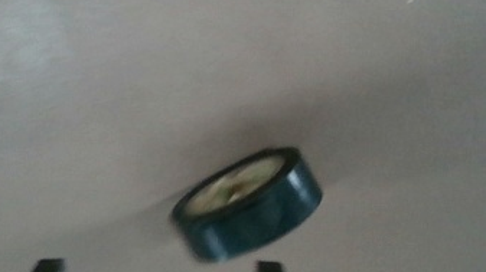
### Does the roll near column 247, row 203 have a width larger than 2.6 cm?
Yep.

